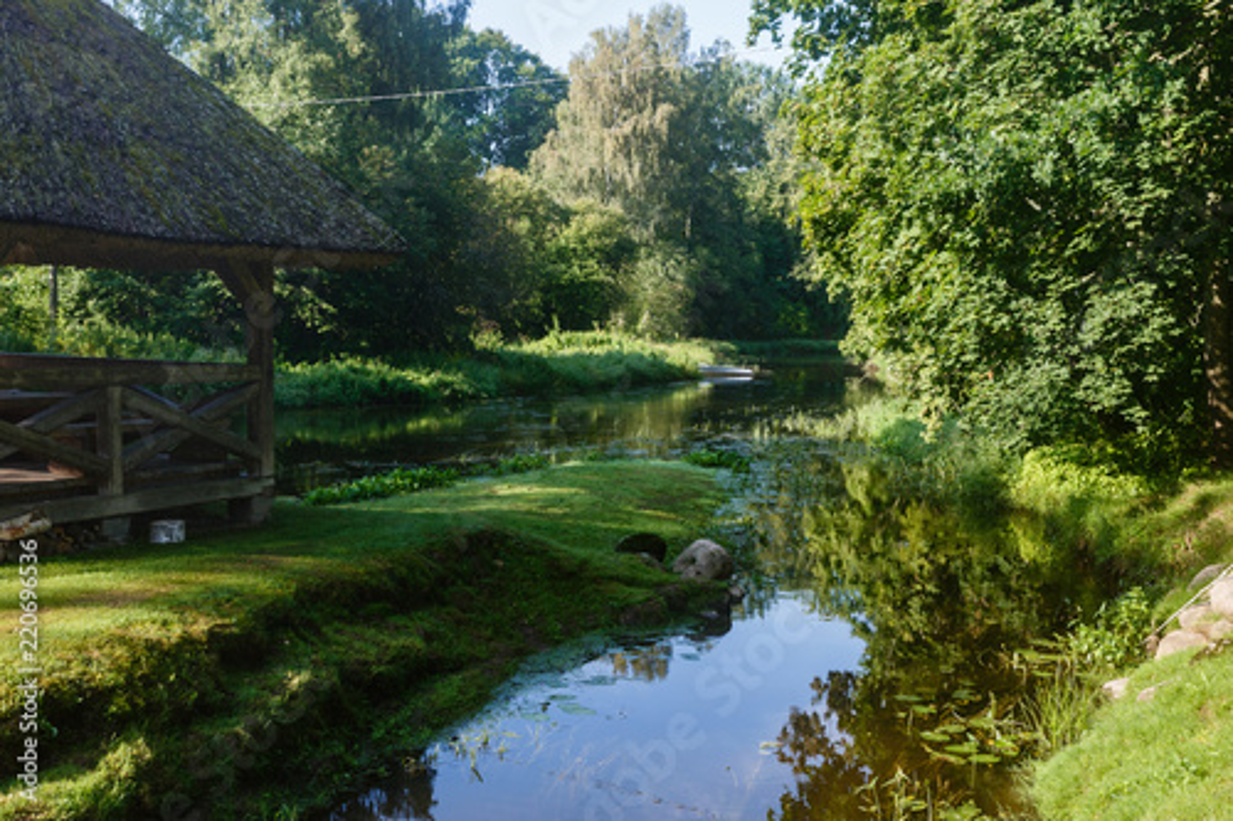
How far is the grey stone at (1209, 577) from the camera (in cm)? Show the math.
Endpoints: (1187, 588), (1226, 565)
Real size ≈ 42.9 cm
Size in pixels = √((1226 − 1187)² + (588 − 565)²) = 45 px
Focal length ≈ 960 px
Depth = focal length × real size / size in pixels = 960 × 42.9 / 45 = 915.2 cm
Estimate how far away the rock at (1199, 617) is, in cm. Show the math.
Endpoints: (1177, 617), (1217, 617)
Real size ≈ 33.2 cm
Size in pixels = 1217 − 1177 = 40 px
Depth = focal length × real size / size in pixels = 960 × 33.2 / 40 = 796.8 cm
